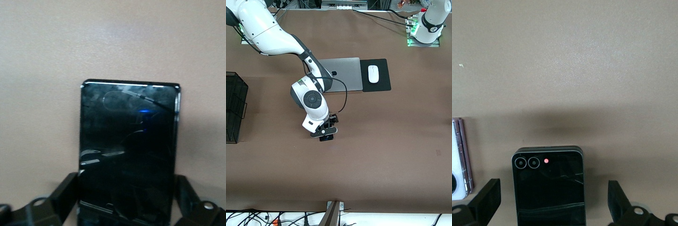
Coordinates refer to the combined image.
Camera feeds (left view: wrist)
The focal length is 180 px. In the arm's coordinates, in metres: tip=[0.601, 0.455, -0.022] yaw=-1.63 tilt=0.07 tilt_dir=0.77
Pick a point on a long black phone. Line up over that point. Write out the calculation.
Long black phone: at (129, 150)
Where the gripper would land: (128, 180)
Gap right in the picture: about 0.004 m
Gap up in the picture: about 0.034 m
Picture right, in the arm's axes = (cos(yaw), sin(yaw)) = (cos(-1.63), sin(-1.63)) = (-0.059, -0.998)
Picture up, in the arm's axes = (-sin(yaw), cos(yaw)) = (0.998, -0.059)
Move = gap right * picture right + gap up * picture up = 0.004 * (-0.059, -0.998) + 0.034 * (0.998, -0.059) = (0.034, -0.006) m
New position = tip + move = (0.601, 0.455) + (0.034, -0.006) = (0.635, 0.449) m
Length of the move = sqrt(0.034^2 + (-0.006)^2) = 0.035 m
Lined up before the move (within 0.02 m)? 0.035 >= 0.02, so no
